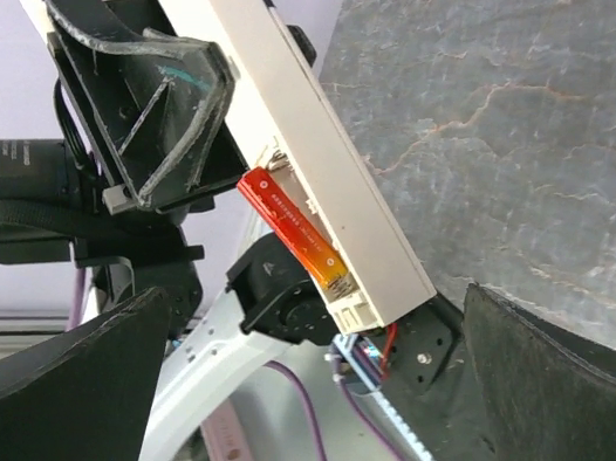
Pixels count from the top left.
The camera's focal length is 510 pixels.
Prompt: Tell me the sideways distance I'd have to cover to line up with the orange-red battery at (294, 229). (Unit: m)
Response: 0.006 meters left.

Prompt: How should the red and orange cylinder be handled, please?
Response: Grip it gently around its sides and avoid bending the metal contacts at its ends.

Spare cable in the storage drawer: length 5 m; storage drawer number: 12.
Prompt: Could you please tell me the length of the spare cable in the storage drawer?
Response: 5 m

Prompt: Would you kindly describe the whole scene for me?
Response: A pale, box-like holder with a red and orange battery in it sits among black mechanical parts, with cables and a white curved part nearby. A grey surface with brownish, vein-like markings fills the upper right, and dark gripper fingers show at the lower edges.

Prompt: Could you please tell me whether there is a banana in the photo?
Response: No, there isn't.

